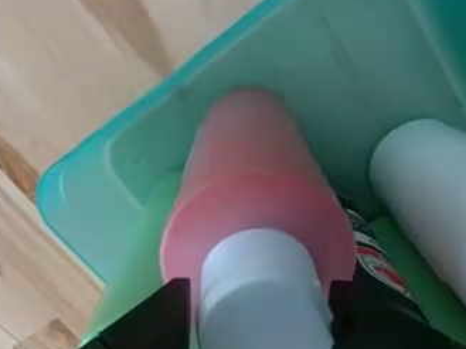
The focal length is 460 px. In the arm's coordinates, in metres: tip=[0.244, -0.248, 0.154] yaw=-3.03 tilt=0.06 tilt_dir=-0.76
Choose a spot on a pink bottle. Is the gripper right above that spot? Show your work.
Pink bottle: pixel (252, 214)
Going straight down, the gripper lands at: (262, 309)
Error right in the image: about -0.003 m
Error up in the image: about 0.022 m
Image right, in the arm's axes = (cos(yaw), sin(yaw)) = (cos(-3.03), sin(-3.03)) = (-0.994, -0.111)
Image up, in the arm's axes = (-sin(yaw), cos(yaw)) = (0.111, -0.994)
Move = error right * image right + error up * image up = -0.003 * (-0.994, -0.111) + 0.022 * (0.111, -0.994) = (0.005, -0.022) m
New position = tip + move = (0.244, -0.248) + (0.005, -0.022) = (0.249, -0.270) m
Distance to move = sqrt(0.005^2 + (-0.022)^2) = 0.023 m
Lined up (within 0.02 m)? 0.023 >= 0.02, so no
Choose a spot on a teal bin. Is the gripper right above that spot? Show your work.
Teal bin: pixel (387, 69)
Going straight down, the gripper lands at: (262, 309)
Error right in the image: about 0.066 m
Error up in the image: about 0.059 m
Image right, in the arm's axes = (cos(yaw), sin(yaw)) = (cos(-3.03), sin(-3.03)) = (-0.994, -0.111)
Image up, in the arm's axes = (-sin(yaw), cos(yaw)) = (0.111, -0.994)
Move = error right * image right + error up * image up = 0.066 * (-0.994, -0.111) + 0.059 * (0.111, -0.994) = (-0.059, -0.066) m
New position = tip + move = (0.244, -0.248) + (-0.059, -0.066) = (0.185, -0.314) m
Distance to move = sqrt((-0.059)^2 + (-0.066)^2) = 0.089 m
Lined up (within 0.02 m)? 0.089 >= 0.02, so no
